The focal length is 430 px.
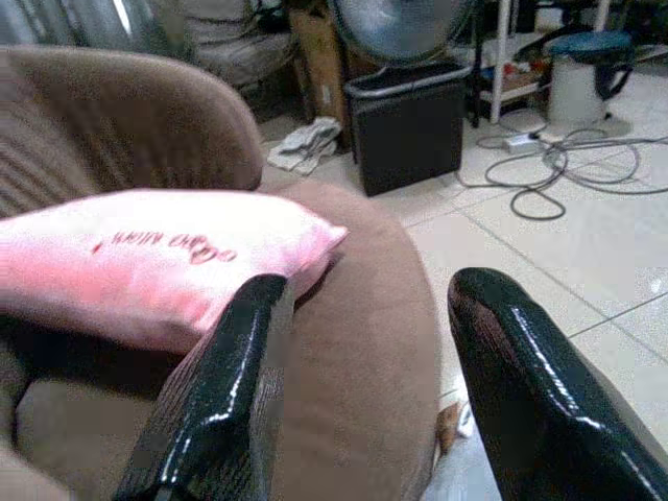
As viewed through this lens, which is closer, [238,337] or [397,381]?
[238,337]

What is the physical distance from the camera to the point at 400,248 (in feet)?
2.02

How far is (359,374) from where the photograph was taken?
0.43 meters

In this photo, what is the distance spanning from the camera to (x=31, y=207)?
581 millimetres

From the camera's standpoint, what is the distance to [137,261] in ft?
1.24

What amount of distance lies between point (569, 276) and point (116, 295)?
3.238 feet

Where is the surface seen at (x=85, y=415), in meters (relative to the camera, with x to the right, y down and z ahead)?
(-0.259, 0.173, 0.446)

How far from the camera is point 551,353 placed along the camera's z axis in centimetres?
6.5

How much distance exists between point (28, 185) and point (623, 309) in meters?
1.11

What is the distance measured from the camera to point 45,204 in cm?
60.0

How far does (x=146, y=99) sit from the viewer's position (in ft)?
2.30

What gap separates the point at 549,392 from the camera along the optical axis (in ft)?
0.20

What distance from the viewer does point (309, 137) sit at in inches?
65.90

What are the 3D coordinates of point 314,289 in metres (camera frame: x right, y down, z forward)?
(-0.024, 0.048, 0.520)

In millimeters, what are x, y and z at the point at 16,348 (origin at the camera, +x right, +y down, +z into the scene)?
(-362, 112, 488)

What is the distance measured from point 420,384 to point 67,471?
34.9cm

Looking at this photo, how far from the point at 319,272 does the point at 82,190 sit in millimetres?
413

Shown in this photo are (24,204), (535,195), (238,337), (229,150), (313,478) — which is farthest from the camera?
(535,195)

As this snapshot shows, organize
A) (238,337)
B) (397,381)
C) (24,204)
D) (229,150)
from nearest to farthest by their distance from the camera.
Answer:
1. (238,337)
2. (397,381)
3. (24,204)
4. (229,150)

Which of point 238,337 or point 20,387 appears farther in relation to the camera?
point 20,387

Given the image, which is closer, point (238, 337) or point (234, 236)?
point (238, 337)

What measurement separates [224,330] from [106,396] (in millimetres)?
470

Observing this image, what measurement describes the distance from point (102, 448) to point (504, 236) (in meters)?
1.05
